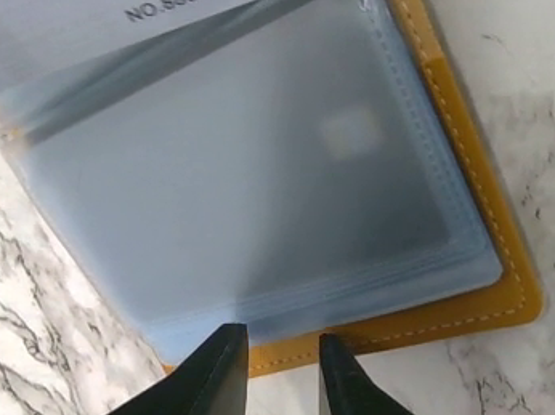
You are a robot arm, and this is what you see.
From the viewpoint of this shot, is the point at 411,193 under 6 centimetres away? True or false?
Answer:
False
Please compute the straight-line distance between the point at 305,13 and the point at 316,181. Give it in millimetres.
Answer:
About 32 millimetres, straight-line.
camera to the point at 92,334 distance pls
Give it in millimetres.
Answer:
Roughly 188 millimetres from the viewpoint.
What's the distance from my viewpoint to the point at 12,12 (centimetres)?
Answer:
Looks like 11.7 centimetres.
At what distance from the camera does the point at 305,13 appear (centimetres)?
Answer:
It's 11.6 centimetres away.
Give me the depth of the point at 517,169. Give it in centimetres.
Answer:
Estimated at 12.3 centimetres.
